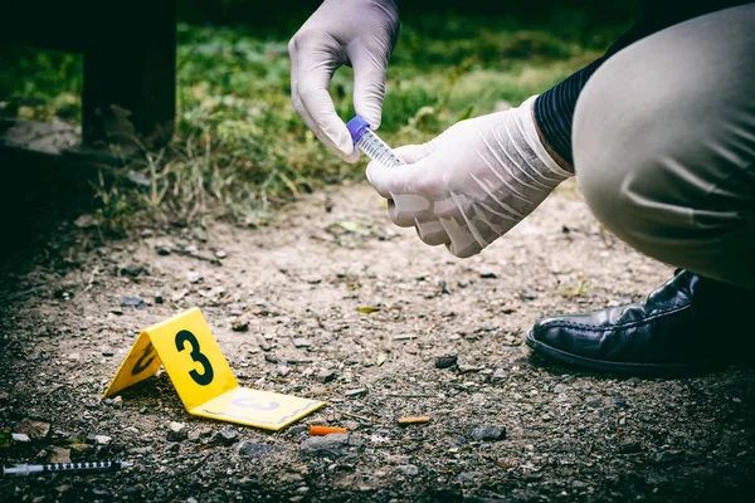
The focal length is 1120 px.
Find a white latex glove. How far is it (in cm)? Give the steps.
Location: (471, 180)
Edges: (390, 210), (546, 152)
Apparent span = √((546 - 390)² + (210 - 152)²) = 166 px
True span ≈ 15.2 cm
Depth = focal length · true span / apparent span = 1120 · 15.2 / 166 = 102.6 cm
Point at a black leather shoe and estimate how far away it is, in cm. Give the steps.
Location: (654, 331)
Edges: (531, 346), (750, 318)
Apparent span = √((750 - 531)² + (346 - 318)²) = 221 px
True span ≈ 20.9 cm
Depth = focal length · true span / apparent span = 1120 · 20.9 / 221 = 105.9 cm
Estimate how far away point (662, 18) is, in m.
0.93
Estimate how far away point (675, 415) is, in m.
0.98
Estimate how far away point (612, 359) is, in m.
1.06
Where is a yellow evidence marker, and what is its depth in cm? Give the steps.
Location: (205, 376)
Edges: (135, 343), (298, 419)
Apparent span = √((298 - 135)² + (419 - 343)²) = 180 px
True span ≈ 15.9 cm
Depth = focal length · true span / apparent span = 1120 · 15.9 / 180 = 98.9 cm
